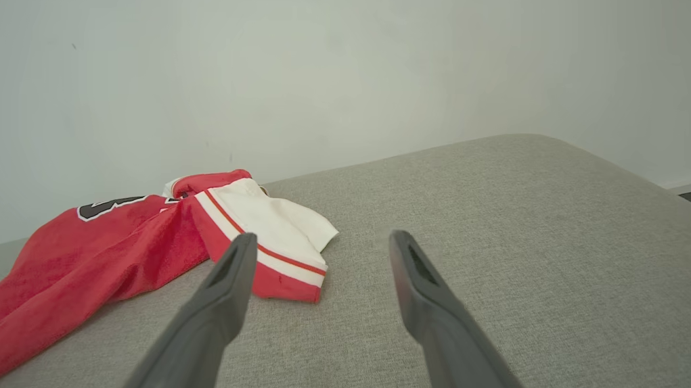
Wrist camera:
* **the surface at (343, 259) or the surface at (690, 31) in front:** surface at (343, 259)
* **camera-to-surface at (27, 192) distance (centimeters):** 61.5
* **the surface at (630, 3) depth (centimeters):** 57.5
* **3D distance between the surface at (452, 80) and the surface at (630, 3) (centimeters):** 32.9
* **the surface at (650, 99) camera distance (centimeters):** 65.6
